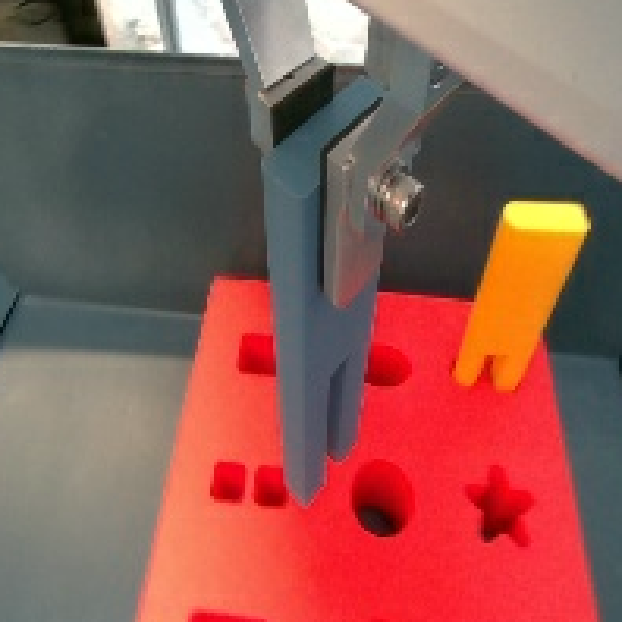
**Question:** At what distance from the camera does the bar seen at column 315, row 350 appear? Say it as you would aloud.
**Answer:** Seventeen centimetres

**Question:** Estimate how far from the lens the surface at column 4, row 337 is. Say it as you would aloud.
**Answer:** Thirty-eight centimetres

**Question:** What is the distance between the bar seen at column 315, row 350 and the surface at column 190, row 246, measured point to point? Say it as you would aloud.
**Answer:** Twenty-three centimetres

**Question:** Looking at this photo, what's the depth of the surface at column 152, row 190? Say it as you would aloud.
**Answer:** Thirty-five centimetres

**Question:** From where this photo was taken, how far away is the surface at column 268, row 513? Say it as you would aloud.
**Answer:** Twenty-seven centimetres

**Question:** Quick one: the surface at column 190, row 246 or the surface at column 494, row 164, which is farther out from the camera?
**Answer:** The surface at column 190, row 246

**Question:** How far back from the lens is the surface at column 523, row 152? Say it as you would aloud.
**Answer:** Thirty-two centimetres

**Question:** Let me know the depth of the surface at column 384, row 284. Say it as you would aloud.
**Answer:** Thirty-eight centimetres

